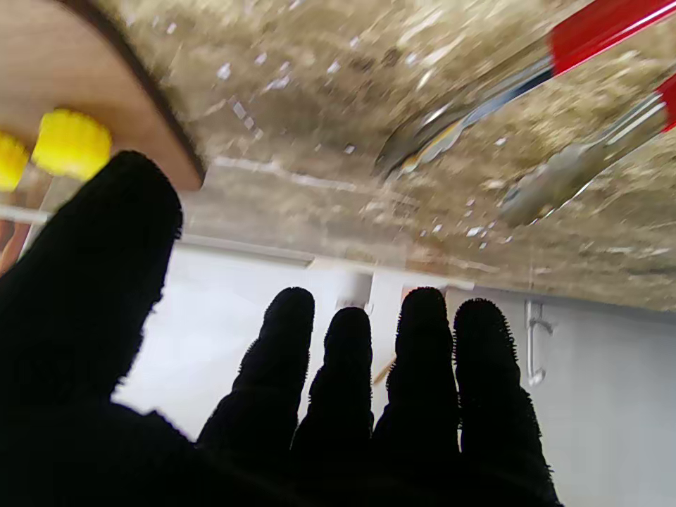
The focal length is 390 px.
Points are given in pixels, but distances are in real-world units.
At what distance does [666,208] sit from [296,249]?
0.370 meters

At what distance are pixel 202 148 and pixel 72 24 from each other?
4.82 inches

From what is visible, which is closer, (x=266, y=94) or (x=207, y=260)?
(x=266, y=94)

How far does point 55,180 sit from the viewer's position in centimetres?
42.0

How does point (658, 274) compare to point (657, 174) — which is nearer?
point (657, 174)

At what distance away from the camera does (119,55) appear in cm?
20.5

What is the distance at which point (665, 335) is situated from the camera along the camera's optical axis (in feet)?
2.079

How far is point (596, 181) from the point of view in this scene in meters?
0.279

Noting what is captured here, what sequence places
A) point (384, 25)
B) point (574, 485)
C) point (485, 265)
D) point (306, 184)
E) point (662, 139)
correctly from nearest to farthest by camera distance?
point (384, 25), point (662, 139), point (306, 184), point (485, 265), point (574, 485)

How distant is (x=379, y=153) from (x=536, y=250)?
0.755ft

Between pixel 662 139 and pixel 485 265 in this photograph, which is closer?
pixel 662 139

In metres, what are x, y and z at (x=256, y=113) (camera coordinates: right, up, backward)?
(-0.054, 0.092, -0.250)

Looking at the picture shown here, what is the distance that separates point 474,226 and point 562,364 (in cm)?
38.1

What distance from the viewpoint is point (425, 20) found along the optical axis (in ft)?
0.569

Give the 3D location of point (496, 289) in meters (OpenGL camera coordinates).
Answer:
(0.254, -0.059, -0.645)

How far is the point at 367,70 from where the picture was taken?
20.4cm

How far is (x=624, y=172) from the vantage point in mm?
266

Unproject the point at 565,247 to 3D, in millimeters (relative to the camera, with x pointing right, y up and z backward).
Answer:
(218, 6, -393)

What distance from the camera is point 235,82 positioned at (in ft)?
0.737

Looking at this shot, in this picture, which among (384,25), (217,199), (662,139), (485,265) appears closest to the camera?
(384,25)

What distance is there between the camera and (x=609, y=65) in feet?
0.605

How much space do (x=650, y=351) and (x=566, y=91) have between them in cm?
60.5

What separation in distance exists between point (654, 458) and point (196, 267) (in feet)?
2.470
